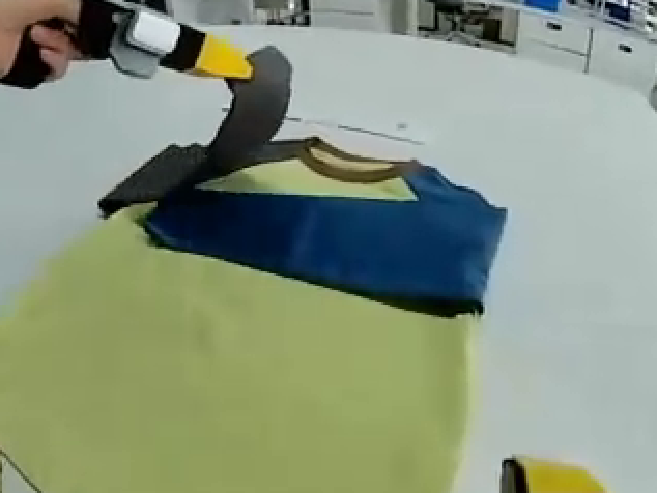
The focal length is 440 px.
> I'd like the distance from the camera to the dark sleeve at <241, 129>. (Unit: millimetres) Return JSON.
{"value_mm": 313}
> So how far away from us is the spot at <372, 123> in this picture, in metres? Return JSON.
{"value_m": 0.565}
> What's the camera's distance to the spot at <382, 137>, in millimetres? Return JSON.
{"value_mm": 529}
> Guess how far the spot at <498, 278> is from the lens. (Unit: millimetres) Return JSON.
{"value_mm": 338}
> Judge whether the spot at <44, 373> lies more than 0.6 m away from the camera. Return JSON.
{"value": false}
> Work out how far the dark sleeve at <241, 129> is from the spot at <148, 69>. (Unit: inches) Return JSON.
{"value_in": 3.4}
